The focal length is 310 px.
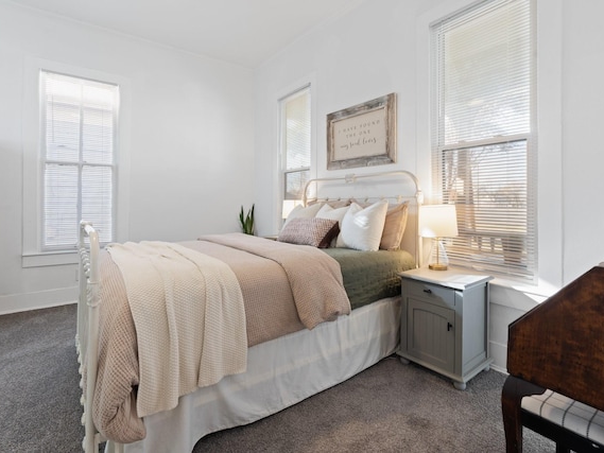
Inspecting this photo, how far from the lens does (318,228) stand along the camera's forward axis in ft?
8.53

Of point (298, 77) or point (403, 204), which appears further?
point (298, 77)

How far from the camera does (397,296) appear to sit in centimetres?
236

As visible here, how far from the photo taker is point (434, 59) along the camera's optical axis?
98.5 inches

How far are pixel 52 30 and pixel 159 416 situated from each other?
13.6 ft

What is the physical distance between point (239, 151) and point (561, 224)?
3.97 m

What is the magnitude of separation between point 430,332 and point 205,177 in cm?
355

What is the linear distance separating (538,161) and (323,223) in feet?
5.02

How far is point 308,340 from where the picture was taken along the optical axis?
1.86 m

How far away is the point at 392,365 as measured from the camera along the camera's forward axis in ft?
7.24

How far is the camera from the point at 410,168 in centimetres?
270

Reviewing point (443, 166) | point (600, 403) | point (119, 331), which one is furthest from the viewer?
point (443, 166)

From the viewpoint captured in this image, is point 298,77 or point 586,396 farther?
point 298,77

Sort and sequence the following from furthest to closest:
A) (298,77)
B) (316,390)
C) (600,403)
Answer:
(298,77), (316,390), (600,403)

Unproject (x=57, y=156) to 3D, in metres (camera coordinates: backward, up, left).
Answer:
(-3.57, 0.78, 2.70)

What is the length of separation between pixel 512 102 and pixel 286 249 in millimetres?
1827

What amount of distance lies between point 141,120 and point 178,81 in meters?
0.74

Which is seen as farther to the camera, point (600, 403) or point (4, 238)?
point (4, 238)

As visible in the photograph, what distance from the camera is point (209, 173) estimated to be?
14.7 feet

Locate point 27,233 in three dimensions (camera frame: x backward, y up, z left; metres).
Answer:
(-3.41, -0.08, 2.90)

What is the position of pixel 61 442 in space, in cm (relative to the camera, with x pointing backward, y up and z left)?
(-151, -102, 113)

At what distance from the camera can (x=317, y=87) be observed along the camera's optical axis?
11.9 feet

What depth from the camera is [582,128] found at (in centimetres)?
177
